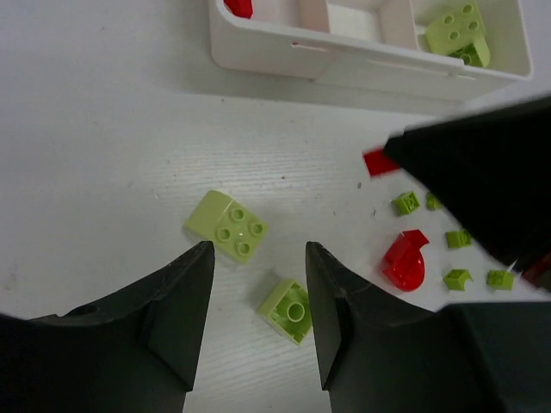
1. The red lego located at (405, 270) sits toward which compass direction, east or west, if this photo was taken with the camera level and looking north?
east
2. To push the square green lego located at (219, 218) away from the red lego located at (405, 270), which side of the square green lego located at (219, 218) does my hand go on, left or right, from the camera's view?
right
